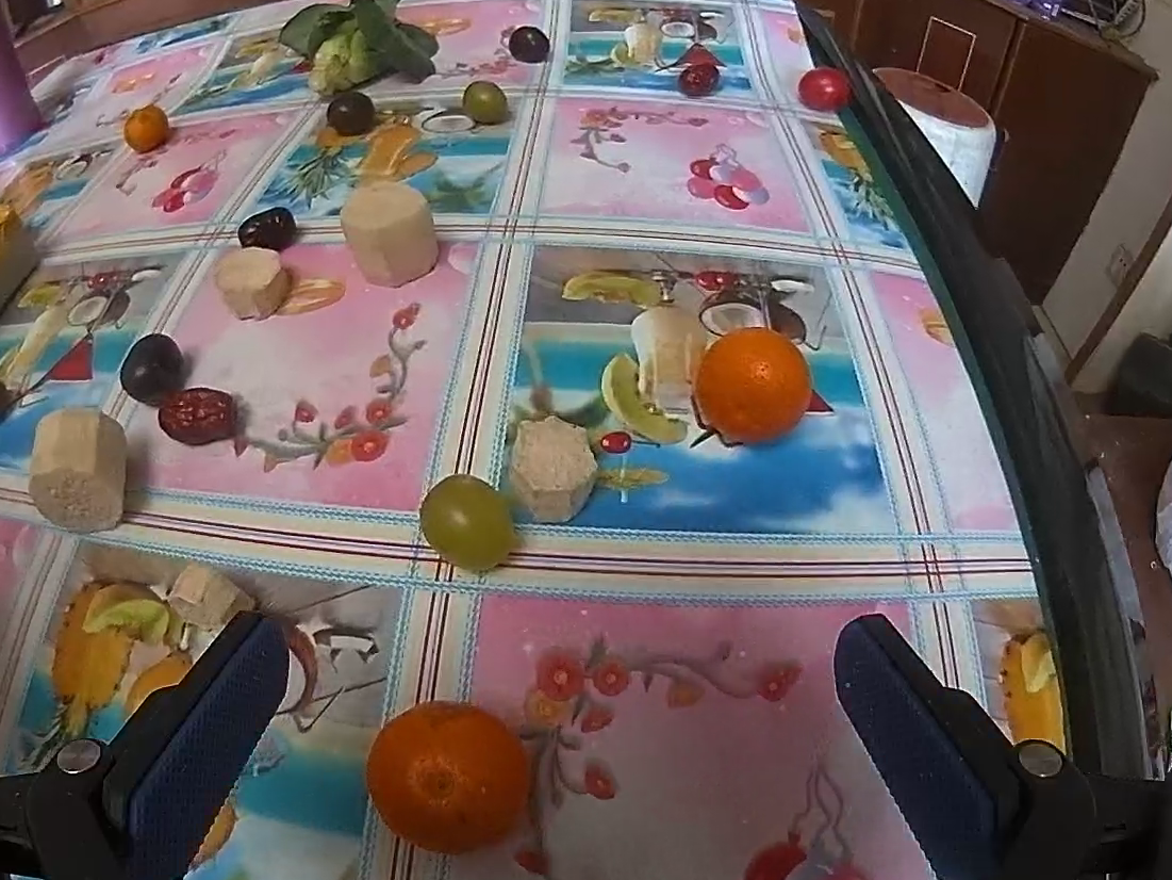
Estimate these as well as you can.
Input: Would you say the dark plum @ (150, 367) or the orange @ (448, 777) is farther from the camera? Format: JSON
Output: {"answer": "dark plum"}
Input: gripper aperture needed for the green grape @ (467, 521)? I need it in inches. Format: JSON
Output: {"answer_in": 1.1}
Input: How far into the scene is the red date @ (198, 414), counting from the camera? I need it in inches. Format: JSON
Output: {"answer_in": 7.6}
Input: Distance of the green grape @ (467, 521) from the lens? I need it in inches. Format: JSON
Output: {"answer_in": 6.5}
